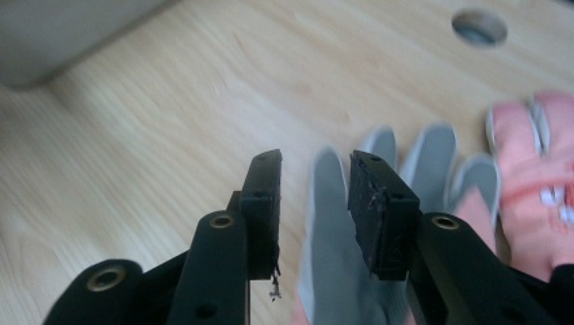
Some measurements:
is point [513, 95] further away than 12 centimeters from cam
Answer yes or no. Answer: Yes
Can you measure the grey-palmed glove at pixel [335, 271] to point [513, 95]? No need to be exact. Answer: 21 centimeters
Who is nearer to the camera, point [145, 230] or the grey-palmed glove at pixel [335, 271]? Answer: The grey-palmed glove at pixel [335, 271]
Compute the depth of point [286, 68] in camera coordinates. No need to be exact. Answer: 26 centimeters
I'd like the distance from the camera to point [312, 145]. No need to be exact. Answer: 22 centimeters
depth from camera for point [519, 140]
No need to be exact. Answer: 19 centimeters
